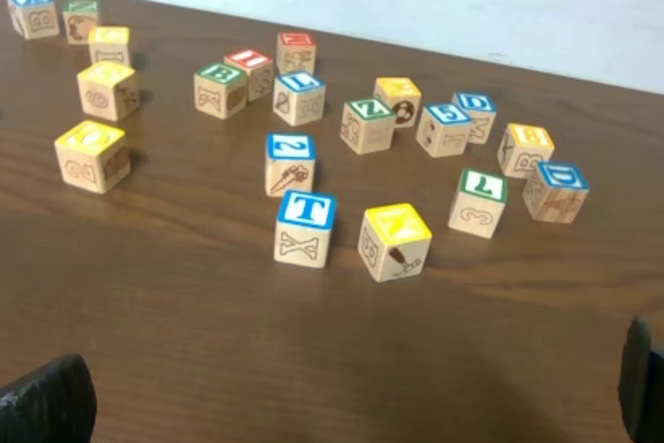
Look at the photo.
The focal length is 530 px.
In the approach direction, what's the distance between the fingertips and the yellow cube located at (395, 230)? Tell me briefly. The yellow cube located at (395, 230) is 18.4 cm ahead.
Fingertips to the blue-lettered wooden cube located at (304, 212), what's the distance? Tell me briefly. Estimated at 19.6 cm.
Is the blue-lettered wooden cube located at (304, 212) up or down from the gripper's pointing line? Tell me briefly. Shift down.
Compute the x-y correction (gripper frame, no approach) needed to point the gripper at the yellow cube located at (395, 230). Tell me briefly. Shift 2.2 cm right and 5.8 cm down.
